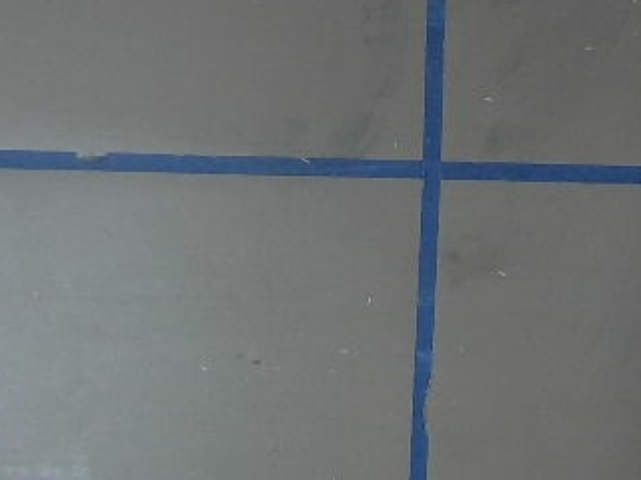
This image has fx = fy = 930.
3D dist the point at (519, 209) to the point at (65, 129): 245 millimetres.
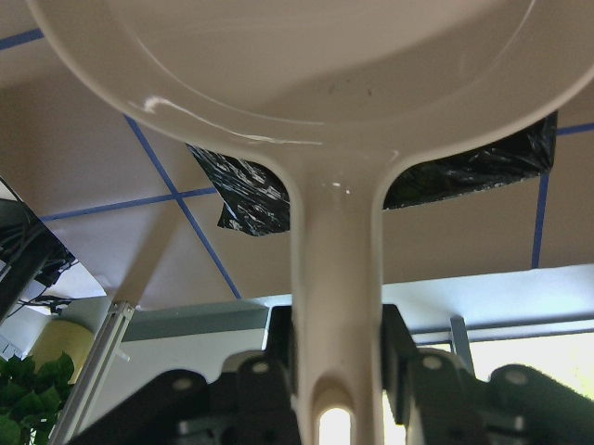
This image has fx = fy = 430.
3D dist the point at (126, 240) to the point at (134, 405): 630 millimetres.
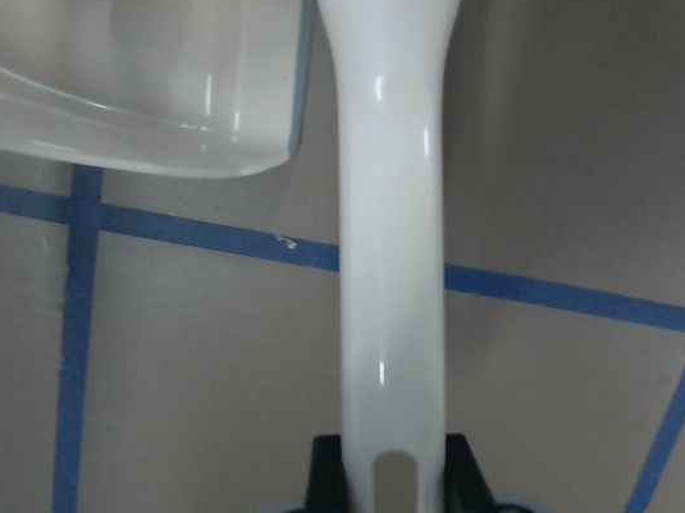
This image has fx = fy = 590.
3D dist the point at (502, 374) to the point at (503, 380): 3 millimetres.
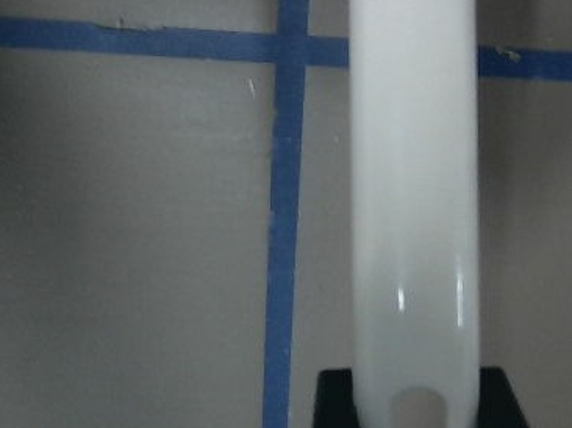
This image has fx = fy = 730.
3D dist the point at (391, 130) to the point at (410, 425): 57 millimetres.
